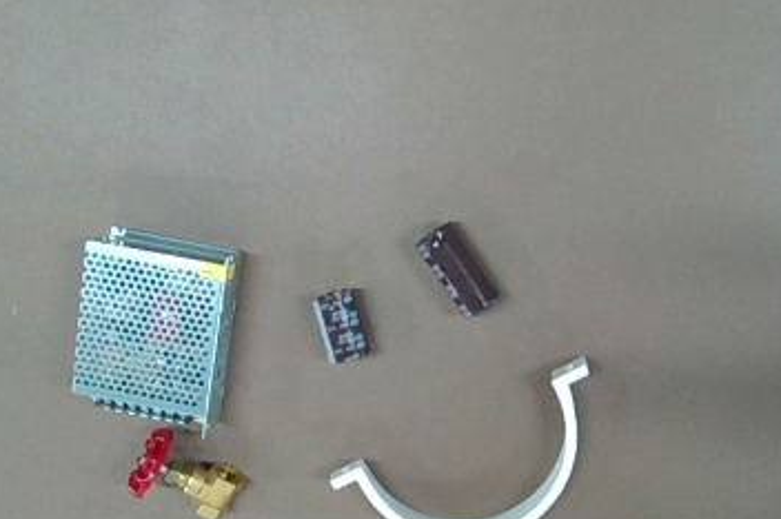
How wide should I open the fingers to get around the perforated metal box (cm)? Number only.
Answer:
10
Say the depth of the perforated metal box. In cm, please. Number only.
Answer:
58
